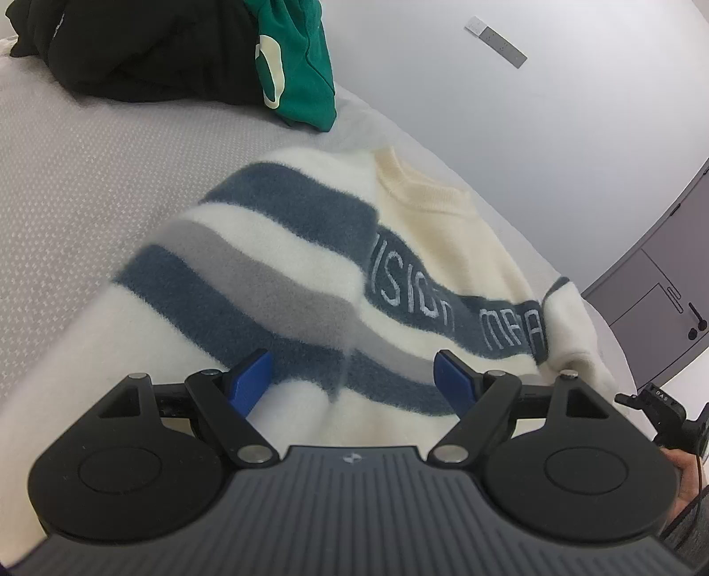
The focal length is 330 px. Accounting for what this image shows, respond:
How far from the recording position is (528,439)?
0.06 m

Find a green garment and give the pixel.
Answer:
[297, 67]

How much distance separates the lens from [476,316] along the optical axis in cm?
35.5

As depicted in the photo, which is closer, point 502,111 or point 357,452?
point 357,452

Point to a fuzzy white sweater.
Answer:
(284, 248)

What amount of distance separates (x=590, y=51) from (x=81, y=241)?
7.010 ft

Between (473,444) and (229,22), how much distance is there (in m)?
0.45

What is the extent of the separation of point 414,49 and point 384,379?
1.78 metres

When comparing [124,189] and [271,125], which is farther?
[271,125]

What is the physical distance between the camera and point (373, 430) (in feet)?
0.62

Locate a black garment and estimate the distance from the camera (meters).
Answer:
(146, 49), 0.230 meters

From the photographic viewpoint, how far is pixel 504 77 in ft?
4.54

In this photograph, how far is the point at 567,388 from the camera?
0.276ft

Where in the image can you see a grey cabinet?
(656, 284)

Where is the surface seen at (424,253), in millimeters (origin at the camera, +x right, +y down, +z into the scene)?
(74, -39, 385)

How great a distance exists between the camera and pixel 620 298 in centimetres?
166.7

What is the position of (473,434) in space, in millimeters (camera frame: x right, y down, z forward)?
(26, 34, 69)

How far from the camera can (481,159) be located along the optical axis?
1672 millimetres

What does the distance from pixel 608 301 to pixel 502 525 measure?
2.36 meters

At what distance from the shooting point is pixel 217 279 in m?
0.17

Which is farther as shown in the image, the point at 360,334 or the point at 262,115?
the point at 262,115
